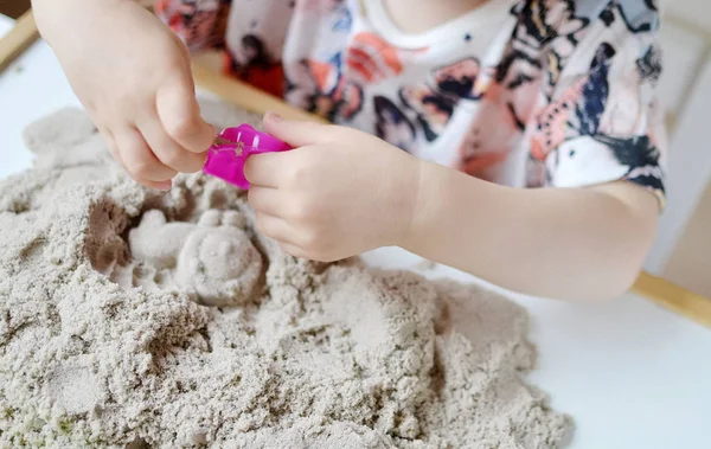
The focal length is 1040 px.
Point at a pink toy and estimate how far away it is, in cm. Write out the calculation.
Location: (238, 153)
Edge pixels: (203, 171), (270, 135)
Span in pixels = sqrt((270 - 203)**2 + (171 - 135)**2) = 76 px
Actual span ~ 3.6 cm
Depth = focal length * actual span / span in pixels = 1040 * 3.6 / 76 = 49.3 cm
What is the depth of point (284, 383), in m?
0.470
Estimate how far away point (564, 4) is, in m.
0.596
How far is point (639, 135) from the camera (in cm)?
55.9
